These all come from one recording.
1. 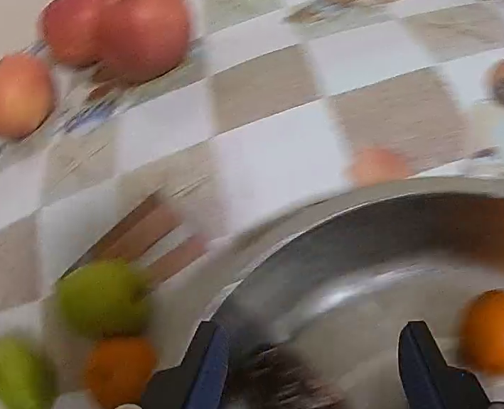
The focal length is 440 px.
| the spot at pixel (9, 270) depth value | 26.9 cm |
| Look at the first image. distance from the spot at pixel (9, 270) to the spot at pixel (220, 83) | 19.4 cm |
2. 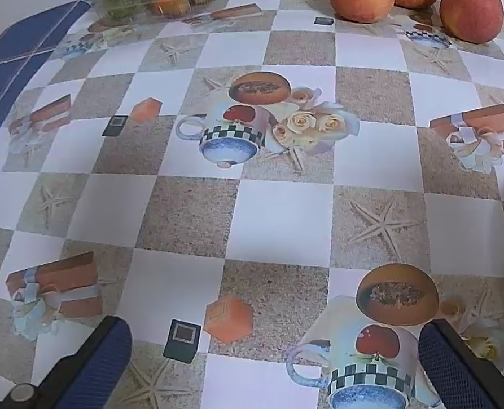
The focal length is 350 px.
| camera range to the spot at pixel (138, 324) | 20.9 cm |
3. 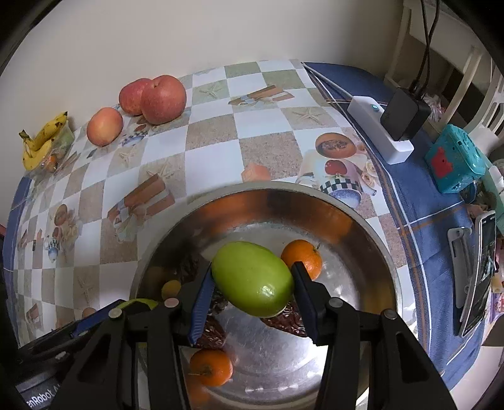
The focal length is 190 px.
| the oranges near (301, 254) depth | 14.3 cm |
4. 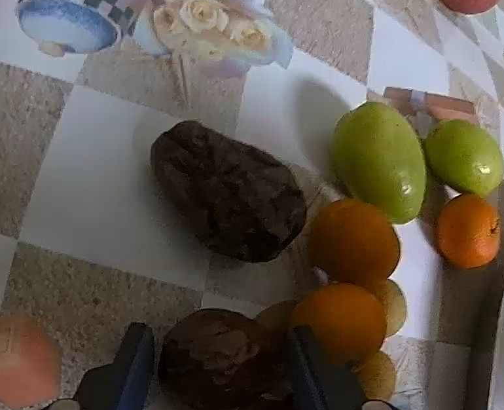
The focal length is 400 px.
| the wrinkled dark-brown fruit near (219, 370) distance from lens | 10.9 cm |
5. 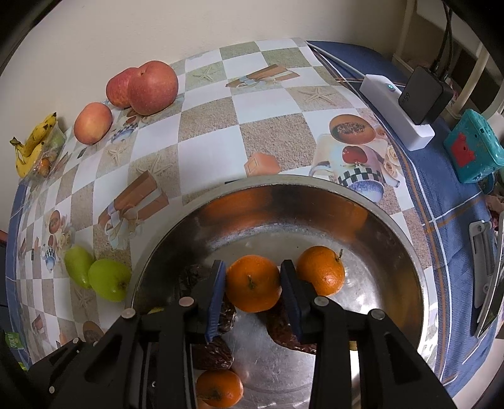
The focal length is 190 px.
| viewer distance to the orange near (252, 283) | 11.5 cm |
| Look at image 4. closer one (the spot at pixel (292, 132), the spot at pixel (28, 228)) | the spot at pixel (28, 228) |
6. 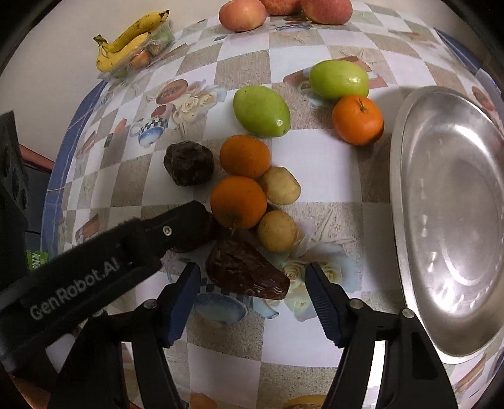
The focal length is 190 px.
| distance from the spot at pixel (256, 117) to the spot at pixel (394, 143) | 9.6 cm |
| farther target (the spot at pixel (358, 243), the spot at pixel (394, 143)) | the spot at pixel (358, 243) |
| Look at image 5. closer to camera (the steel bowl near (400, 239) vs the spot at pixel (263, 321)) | the steel bowl near (400, 239) |
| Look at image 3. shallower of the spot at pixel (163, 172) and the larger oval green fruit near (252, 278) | the larger oval green fruit near (252, 278) |
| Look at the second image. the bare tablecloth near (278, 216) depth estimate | 23.6 cm |
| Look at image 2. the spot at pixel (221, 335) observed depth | 20.0 cm |
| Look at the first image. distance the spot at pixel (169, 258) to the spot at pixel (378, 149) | 12.4 cm |
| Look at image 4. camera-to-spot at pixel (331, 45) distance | 20.2 cm |
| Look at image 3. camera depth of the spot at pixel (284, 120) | 22.8 cm |
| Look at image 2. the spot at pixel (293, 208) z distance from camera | 23.8 cm |
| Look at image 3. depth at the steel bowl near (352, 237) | 15.6 cm |
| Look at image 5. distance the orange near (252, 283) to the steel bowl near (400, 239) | 11.1 cm |
